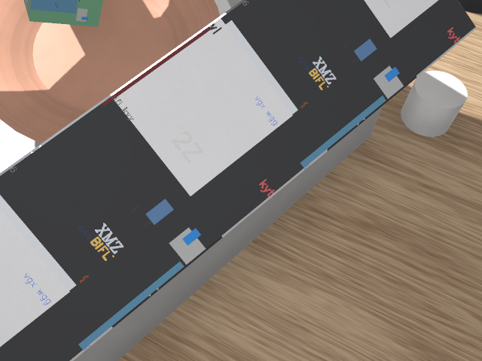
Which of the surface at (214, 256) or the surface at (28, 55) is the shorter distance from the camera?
Going with the surface at (214, 256).

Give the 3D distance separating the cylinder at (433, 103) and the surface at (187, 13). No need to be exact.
That's roughly 20 centimeters.

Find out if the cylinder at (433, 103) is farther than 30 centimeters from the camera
Yep

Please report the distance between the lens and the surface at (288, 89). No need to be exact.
I'd say 16 centimeters.

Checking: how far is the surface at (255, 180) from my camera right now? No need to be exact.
I'd say 15 centimeters.

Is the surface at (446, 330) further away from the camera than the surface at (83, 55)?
Nope

